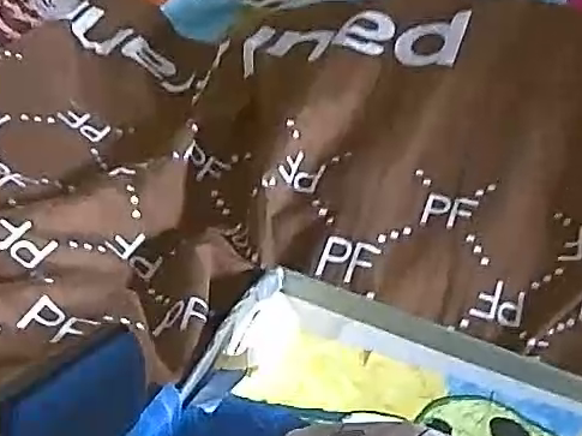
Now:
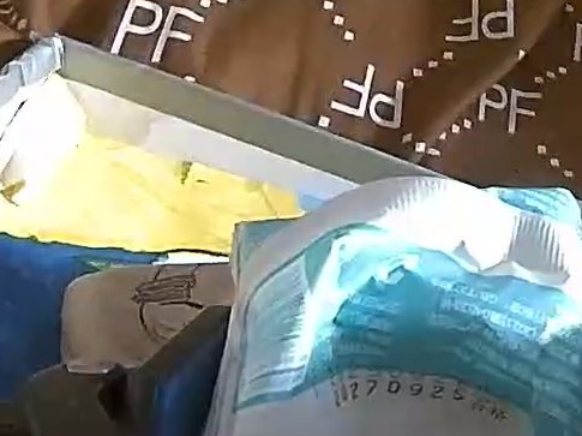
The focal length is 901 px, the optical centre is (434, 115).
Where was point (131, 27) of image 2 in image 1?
[330, 257]
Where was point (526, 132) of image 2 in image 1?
out of view
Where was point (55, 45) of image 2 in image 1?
[278, 274]
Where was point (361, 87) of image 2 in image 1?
[492, 297]
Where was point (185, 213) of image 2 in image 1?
[365, 386]
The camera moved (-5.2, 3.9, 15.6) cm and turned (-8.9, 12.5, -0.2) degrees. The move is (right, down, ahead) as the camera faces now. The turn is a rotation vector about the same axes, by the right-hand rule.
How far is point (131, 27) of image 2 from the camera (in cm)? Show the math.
In image 1: (330, 257)
Lens distortion: too large to triangulate
Depth by eye ≈ 35.0 cm
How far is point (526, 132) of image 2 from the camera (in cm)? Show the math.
In image 1: out of view, so can't triangulate
Depth by eye ≈ 42.4 cm
